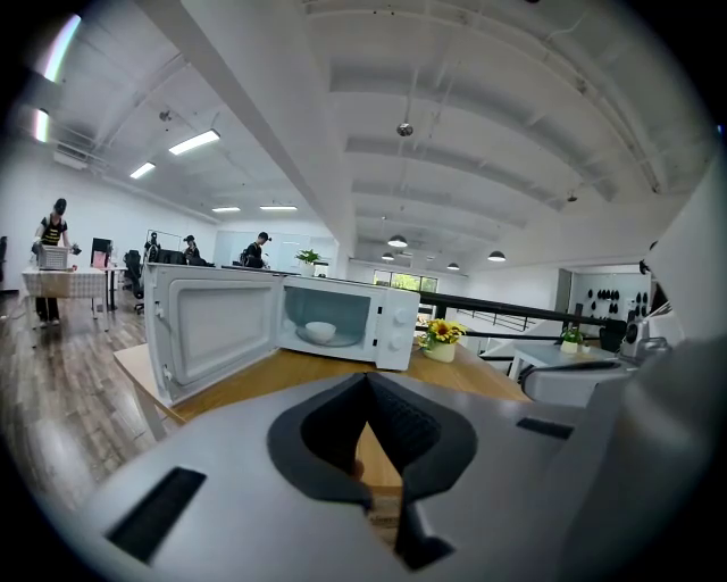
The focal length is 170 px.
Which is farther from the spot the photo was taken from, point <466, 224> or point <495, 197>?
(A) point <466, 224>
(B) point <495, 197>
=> A
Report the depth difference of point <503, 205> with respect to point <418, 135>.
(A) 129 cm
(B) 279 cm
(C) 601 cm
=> A
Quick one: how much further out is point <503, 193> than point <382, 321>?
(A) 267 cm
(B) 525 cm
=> A
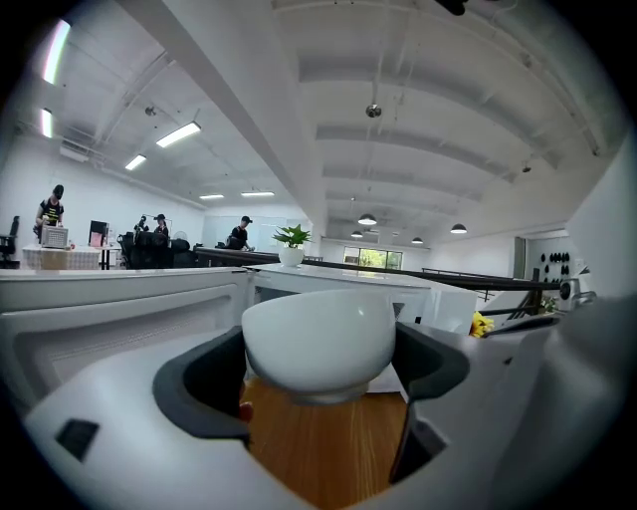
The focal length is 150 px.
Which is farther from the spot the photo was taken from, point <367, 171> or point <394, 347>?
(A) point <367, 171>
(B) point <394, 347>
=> A
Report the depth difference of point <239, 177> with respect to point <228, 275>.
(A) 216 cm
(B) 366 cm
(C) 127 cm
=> B
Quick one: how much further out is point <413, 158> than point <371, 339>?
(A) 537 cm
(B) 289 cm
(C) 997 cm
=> B
